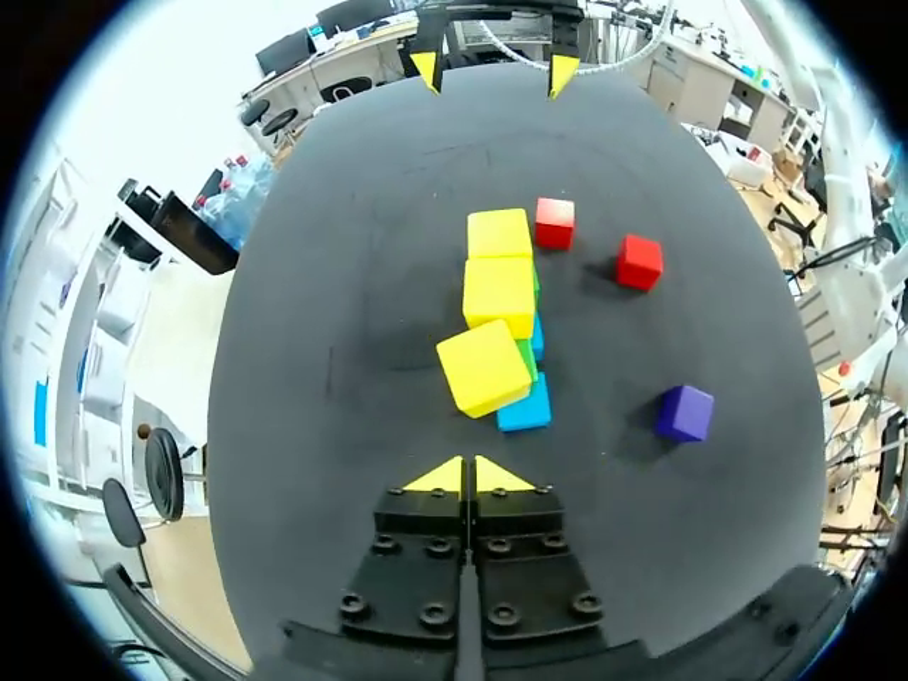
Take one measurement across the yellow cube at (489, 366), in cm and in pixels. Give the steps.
Actual size ≈ 3.1 cm
Edges: (449, 384), (519, 354)
Size in pixels = √((519 - 449)² + (384 - 354)²) = 76 px
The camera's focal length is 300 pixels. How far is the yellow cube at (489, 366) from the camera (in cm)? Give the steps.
Depth = focal length · actual size / size in pixels = 300 · 3.1 / 76 = 12.2 cm
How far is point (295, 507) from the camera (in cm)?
19.4
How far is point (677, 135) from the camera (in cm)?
28.1
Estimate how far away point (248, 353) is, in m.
0.252
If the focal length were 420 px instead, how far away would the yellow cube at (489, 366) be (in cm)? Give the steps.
Depth = focal length · actual size / size in pixels = 420 · 3.1 / 76 = 17.1 cm
